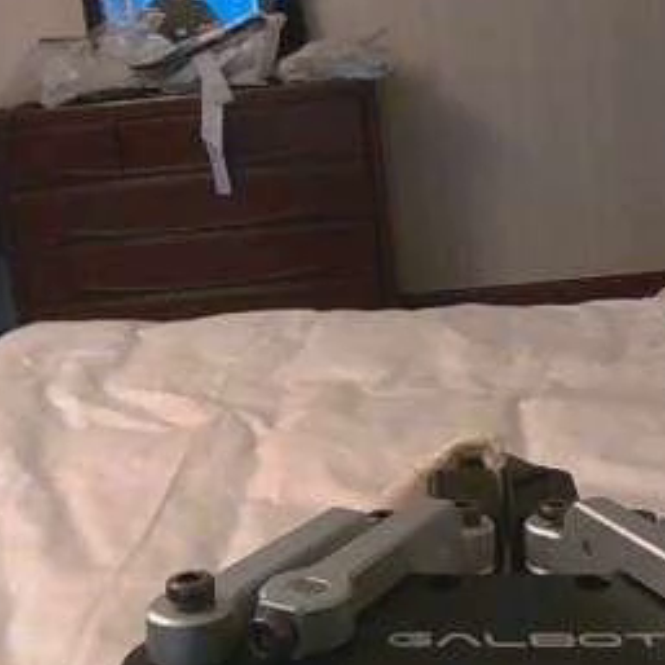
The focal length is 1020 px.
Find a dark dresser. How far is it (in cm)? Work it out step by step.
Pixel: (120, 231)
Edges: (0, 222), (384, 191)
Apparent size = √((384 − 0)² + (222 − 191)²) = 385 px
Physical size ≈ 115.4 cm
Depth = focal length × physical size / apparent size = 1020 × 115.4 / 385 = 305.7 cm
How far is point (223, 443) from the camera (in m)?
1.136
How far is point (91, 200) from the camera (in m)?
3.011
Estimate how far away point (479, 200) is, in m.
3.557
